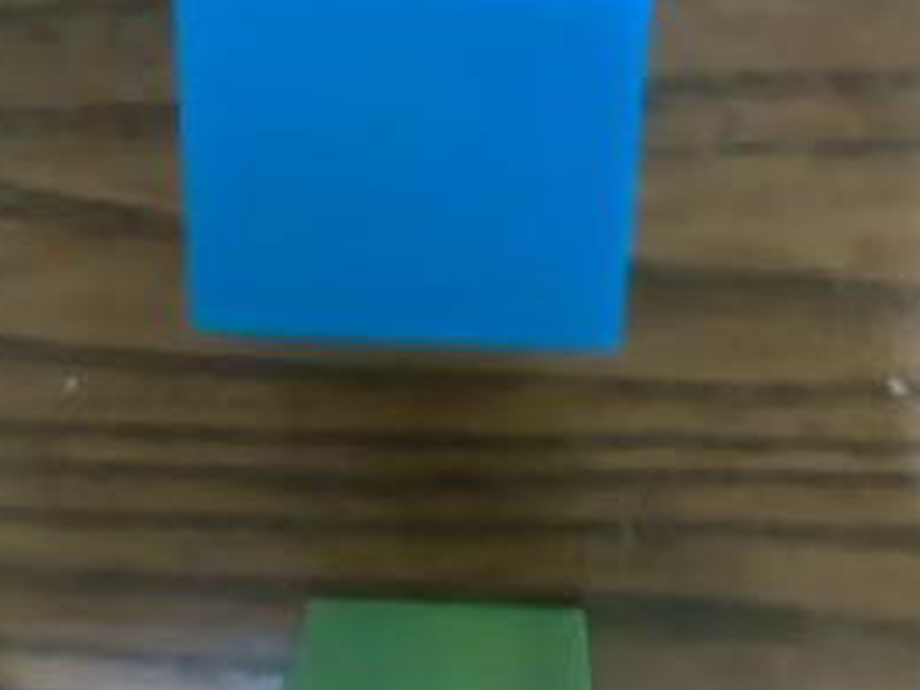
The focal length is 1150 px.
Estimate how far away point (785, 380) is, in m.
0.097
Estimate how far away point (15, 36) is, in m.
0.088
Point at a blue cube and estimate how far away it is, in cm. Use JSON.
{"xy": [414, 1], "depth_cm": 6.8}
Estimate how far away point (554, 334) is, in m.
0.074
